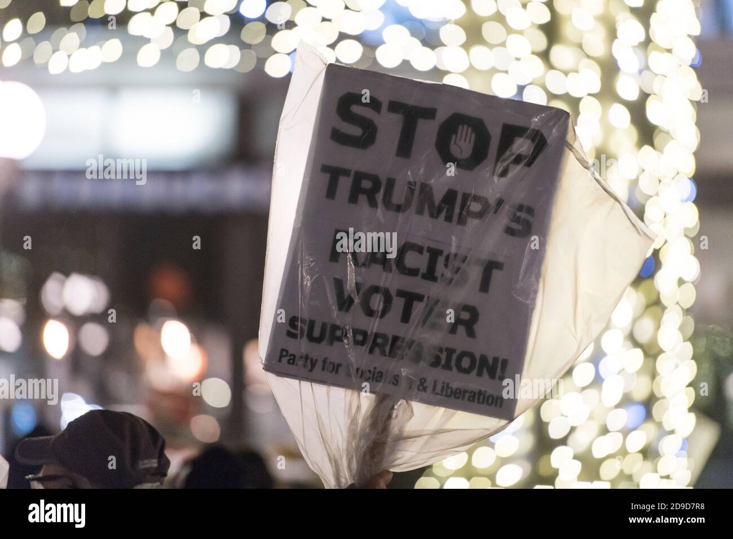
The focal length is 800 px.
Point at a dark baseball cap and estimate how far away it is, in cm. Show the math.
Pixel: (100, 446)
Edge pixels: (18, 443), (165, 454)
Span in pixels = √((165 - 18)² + (454 - 443)²) = 147 px
True span ≈ 27.2 cm
Distance = focal length · true span / span in pixels = 800 · 27.2 / 147 = 148.0 cm
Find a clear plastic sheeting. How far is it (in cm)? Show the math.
Pixel: (428, 264)
Edge pixels: (347, 484), (486, 95)
Span in pixels = √((486 - 347)² + (484 - 95)²) = 413 px
True span ≈ 66.8 cm
Distance = focal length · true span / span in pixels = 800 · 66.8 / 413 = 129.4 cm
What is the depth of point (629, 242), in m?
1.310
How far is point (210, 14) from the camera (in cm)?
169.4
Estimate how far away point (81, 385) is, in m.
1.778
